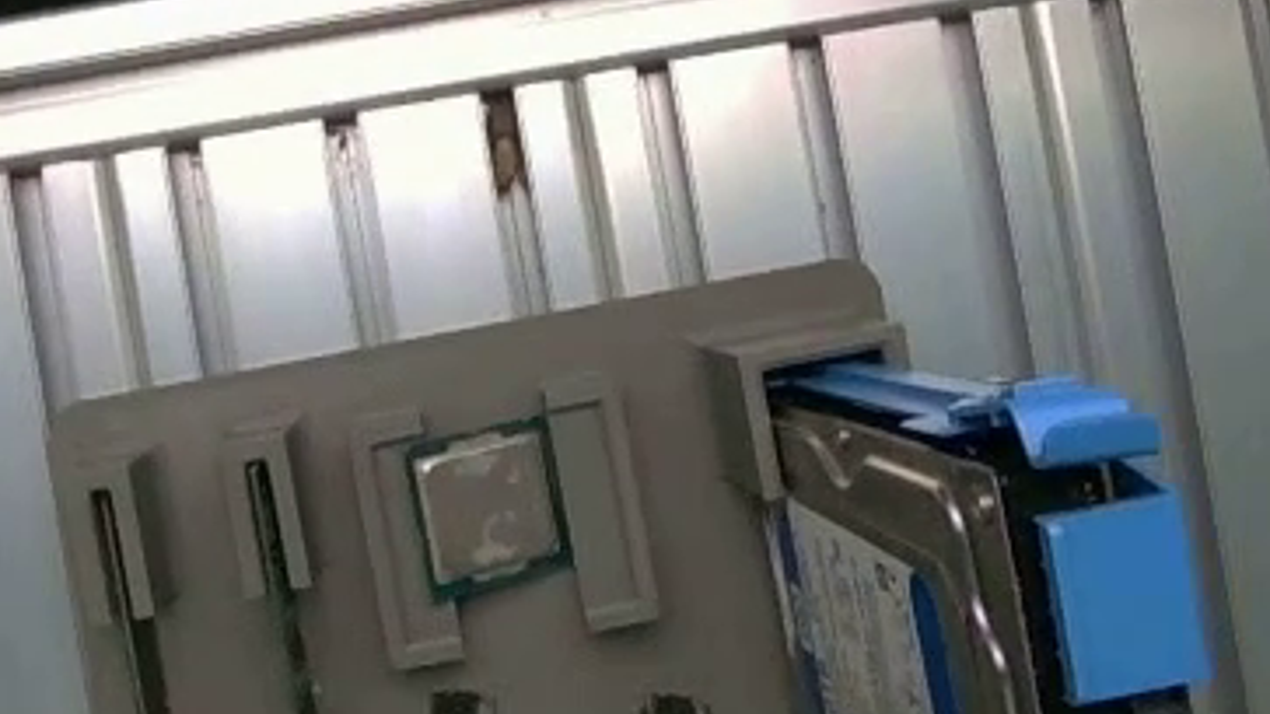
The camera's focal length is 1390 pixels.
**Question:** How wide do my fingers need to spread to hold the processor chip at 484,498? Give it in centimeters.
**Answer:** 3 centimeters

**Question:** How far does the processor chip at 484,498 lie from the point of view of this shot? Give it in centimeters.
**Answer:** 33 centimeters

